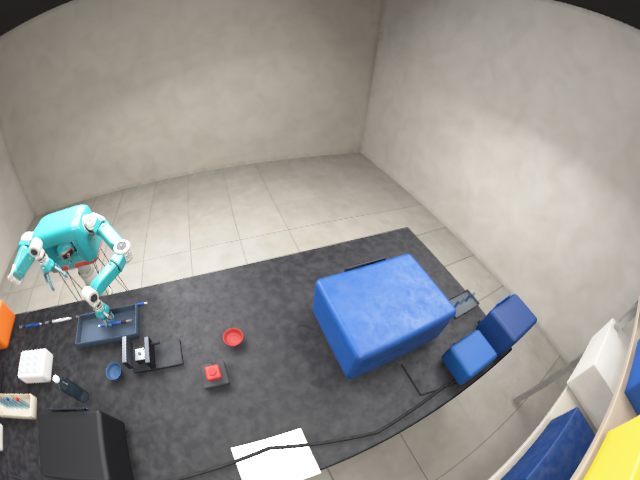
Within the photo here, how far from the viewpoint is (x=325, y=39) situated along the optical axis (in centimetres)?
322.2

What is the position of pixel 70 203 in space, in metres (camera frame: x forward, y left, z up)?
(3.022, 4.082, 0.597)

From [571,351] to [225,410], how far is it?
3.126 metres

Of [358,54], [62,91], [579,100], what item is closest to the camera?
[579,100]

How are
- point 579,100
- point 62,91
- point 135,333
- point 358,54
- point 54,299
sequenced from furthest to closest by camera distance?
1. point 358,54
2. point 62,91
3. point 54,299
4. point 579,100
5. point 135,333

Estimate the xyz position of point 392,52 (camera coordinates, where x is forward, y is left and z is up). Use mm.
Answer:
(3303, -1106, 2860)

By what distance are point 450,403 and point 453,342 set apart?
3.031 ft

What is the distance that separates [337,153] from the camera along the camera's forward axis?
4.701 metres

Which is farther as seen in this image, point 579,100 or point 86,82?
point 86,82

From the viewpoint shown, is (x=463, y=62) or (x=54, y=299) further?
(x=463, y=62)

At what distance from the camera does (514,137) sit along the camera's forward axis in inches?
82.18

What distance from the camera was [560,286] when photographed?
1.880 metres

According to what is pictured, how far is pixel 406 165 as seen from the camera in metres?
3.797

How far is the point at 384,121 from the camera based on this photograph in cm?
399.4

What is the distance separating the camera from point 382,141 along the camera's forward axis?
4.185m

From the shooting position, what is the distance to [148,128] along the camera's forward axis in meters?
3.054

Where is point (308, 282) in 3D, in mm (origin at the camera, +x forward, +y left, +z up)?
(1399, 60, -223)

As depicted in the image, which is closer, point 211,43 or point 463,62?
point 463,62

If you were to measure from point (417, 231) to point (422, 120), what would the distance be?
1541mm

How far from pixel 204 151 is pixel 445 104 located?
3452 mm

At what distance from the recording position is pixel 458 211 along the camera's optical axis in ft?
10.075

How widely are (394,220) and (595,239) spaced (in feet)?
7.786

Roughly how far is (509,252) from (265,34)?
4.123 m
